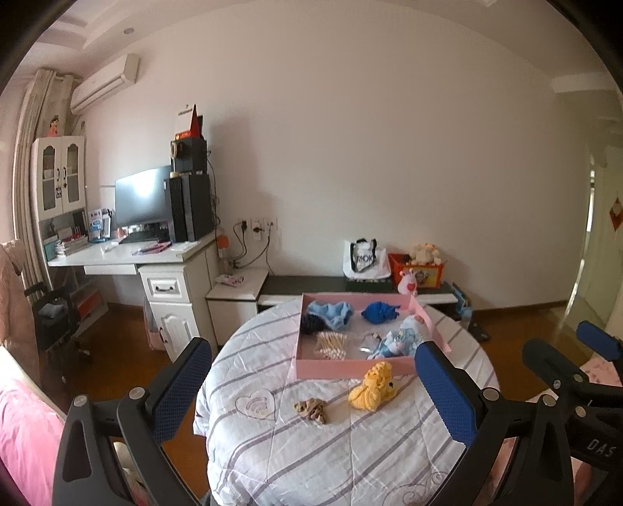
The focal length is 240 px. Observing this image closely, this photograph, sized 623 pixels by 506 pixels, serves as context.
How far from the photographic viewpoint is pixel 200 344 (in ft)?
0.319

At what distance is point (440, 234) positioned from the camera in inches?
61.34

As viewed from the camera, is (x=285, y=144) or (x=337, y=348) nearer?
(x=337, y=348)

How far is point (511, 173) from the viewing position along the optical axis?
4.352 feet

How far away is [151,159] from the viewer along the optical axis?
142.5 cm

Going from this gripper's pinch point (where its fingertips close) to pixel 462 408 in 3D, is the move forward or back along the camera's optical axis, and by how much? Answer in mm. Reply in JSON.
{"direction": "back", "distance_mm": 64}

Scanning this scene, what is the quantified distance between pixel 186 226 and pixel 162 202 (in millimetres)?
413

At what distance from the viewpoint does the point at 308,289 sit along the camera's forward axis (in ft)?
4.974

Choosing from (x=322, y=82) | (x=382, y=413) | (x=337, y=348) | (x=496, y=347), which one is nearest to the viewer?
(x=382, y=413)

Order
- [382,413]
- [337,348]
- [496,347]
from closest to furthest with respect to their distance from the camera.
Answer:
1. [382,413]
2. [337,348]
3. [496,347]

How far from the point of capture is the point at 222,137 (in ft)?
4.495

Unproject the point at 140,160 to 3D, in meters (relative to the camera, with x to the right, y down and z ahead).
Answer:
(-1.369, -0.893, 1.425)

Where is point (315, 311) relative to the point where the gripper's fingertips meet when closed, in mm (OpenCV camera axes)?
(4, 54, 445)

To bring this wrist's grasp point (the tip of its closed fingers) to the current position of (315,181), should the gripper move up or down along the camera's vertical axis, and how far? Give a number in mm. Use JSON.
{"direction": "up", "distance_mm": 617}

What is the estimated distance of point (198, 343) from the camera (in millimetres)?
97

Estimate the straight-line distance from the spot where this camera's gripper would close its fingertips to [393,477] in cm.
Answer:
28.1

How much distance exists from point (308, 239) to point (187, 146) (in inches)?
38.49

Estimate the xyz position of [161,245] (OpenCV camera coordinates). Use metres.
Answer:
(-0.897, -0.168, 1.243)

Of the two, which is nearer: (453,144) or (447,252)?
(453,144)

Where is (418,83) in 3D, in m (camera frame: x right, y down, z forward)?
(0.714, -1.290, 1.173)

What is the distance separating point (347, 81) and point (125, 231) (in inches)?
79.86

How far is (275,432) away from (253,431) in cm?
3.4

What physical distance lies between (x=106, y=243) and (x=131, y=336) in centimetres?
81.8

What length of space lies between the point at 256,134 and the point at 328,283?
1090mm

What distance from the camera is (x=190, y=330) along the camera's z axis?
4.150 feet

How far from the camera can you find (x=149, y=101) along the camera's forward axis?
124.7cm
